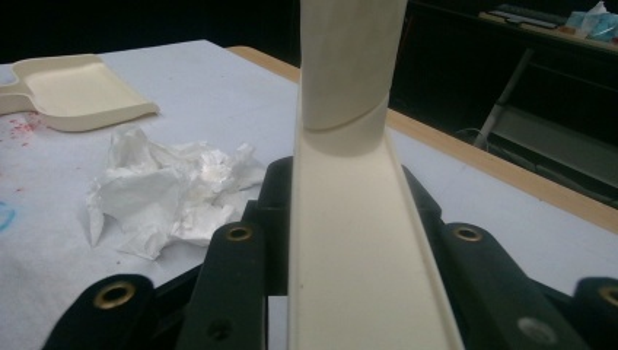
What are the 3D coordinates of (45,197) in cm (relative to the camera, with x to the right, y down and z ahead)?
(-20.1, 1.7, 24.1)

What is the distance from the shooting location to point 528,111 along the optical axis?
54.75 inches

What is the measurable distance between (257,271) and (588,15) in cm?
129.0

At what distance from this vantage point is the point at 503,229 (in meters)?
0.286

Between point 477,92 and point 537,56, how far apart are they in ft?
0.924

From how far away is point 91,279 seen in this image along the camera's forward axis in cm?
19.3

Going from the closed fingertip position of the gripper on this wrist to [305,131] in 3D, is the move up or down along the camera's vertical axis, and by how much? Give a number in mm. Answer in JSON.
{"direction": "up", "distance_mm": 21}

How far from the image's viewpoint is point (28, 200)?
0.236 metres

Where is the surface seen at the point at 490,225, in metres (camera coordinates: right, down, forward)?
(0.167, 0.046, 0.289)

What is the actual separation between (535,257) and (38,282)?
1.178ft

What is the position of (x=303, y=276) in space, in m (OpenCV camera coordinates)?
(-0.001, 0.021, 0.067)

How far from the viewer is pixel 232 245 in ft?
0.225

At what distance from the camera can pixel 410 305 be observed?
6.1 centimetres

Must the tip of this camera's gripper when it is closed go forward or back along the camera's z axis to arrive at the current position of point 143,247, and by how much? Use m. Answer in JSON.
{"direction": "forward", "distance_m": 0.104}

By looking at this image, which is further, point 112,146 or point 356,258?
point 112,146

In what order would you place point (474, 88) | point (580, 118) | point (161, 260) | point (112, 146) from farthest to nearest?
point (474, 88) > point (580, 118) > point (112, 146) > point (161, 260)

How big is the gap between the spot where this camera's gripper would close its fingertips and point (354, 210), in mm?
32

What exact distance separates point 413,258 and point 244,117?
0.342 metres

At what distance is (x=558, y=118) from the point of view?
52.35 inches

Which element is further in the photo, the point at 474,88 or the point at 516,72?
the point at 474,88

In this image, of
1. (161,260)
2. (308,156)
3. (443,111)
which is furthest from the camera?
(443,111)

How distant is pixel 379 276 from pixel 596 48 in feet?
3.623

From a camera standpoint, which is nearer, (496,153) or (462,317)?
(462,317)

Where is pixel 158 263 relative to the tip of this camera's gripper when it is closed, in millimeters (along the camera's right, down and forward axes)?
(-108, 52, 95)

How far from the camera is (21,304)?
0.578 ft

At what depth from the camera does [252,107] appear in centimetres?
40.8

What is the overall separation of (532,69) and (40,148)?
1.615 meters
